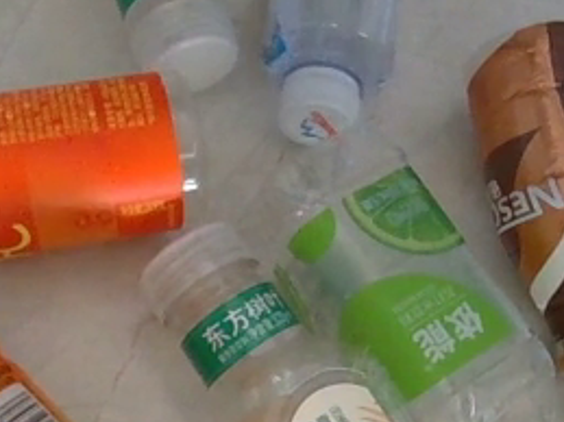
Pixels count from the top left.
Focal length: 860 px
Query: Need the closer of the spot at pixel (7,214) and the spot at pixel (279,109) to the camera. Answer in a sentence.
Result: Of the spot at pixel (7,214) and the spot at pixel (279,109), the lower depth value goes to the spot at pixel (7,214).
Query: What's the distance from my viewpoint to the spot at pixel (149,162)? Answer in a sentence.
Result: Looking through the camera, the spot at pixel (149,162) is about 291 millimetres away.
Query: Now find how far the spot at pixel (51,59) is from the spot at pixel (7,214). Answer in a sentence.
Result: Taking depth into account, the spot at pixel (7,214) and the spot at pixel (51,59) are 109 millimetres apart.
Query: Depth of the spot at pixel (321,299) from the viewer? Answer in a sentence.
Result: The photo places the spot at pixel (321,299) at a depth of 303 millimetres.
